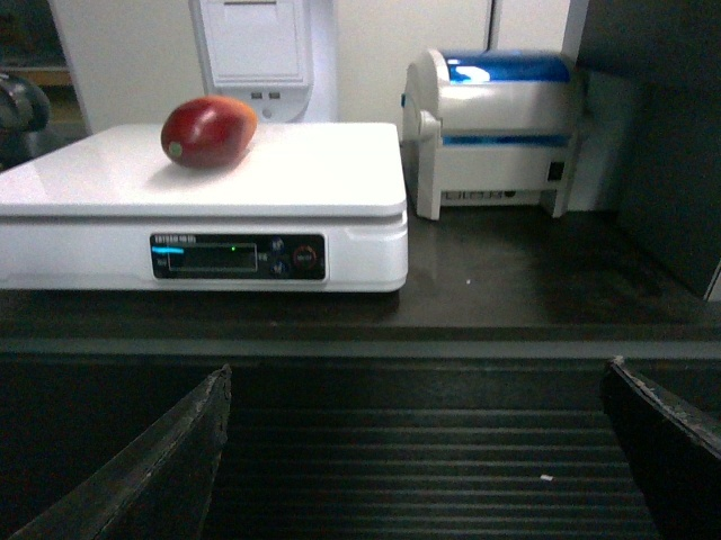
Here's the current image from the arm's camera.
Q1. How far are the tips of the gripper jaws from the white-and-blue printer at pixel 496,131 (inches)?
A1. 16.7 inches

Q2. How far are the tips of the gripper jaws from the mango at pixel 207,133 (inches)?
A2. 12.8 inches

